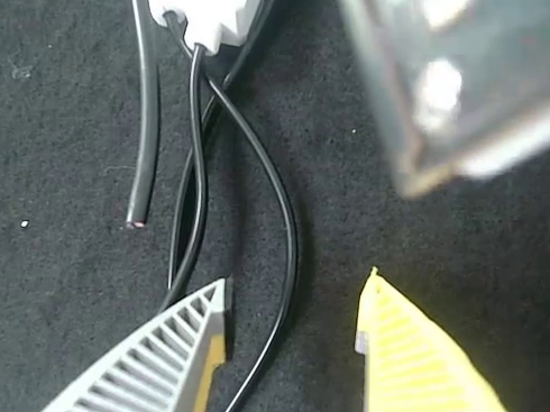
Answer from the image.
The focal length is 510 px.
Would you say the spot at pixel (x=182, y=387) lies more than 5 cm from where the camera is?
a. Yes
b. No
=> a. Yes
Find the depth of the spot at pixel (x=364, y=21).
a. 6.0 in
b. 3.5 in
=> a. 6.0 in
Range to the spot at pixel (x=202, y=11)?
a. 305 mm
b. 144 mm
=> b. 144 mm
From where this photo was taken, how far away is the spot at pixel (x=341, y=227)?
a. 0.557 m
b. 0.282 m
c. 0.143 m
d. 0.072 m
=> c. 0.143 m
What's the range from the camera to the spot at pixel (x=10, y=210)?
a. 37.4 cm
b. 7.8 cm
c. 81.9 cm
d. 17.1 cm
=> d. 17.1 cm
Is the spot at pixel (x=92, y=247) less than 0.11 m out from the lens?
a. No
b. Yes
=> a. No
